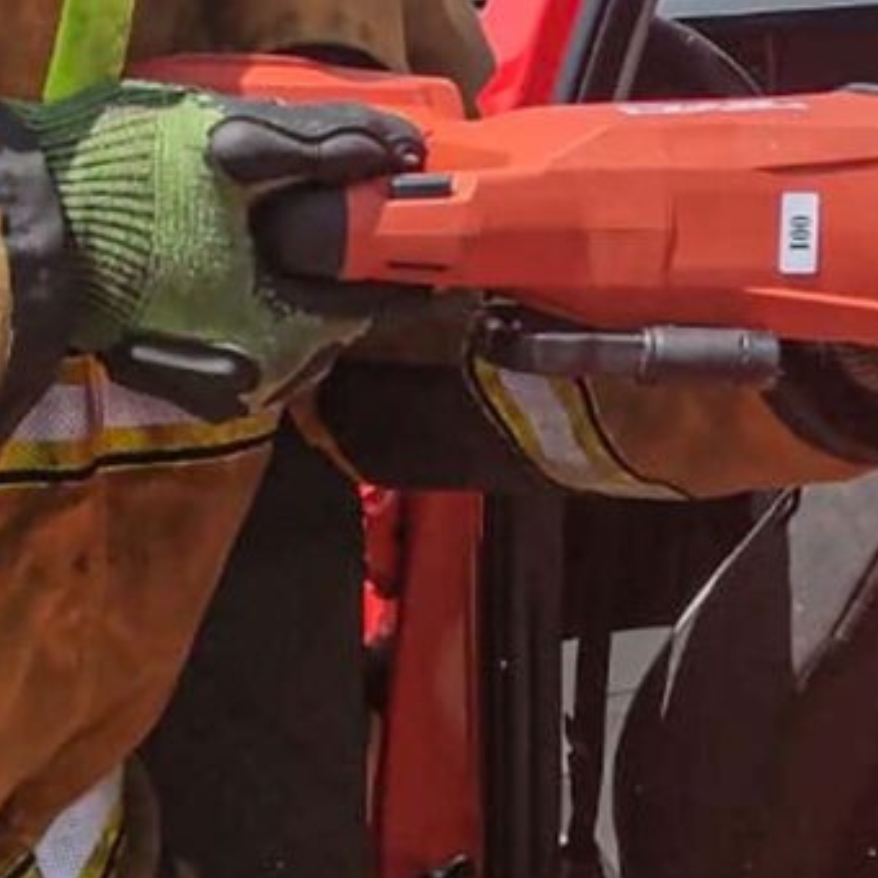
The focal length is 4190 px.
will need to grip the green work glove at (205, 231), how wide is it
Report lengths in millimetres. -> Approx. 119 millimetres
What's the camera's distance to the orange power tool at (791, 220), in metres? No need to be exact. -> Approx. 1.43 metres
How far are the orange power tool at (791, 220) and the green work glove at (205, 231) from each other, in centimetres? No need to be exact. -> Approx. 20 centimetres
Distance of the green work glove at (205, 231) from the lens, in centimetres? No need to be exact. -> Approx. 142 centimetres
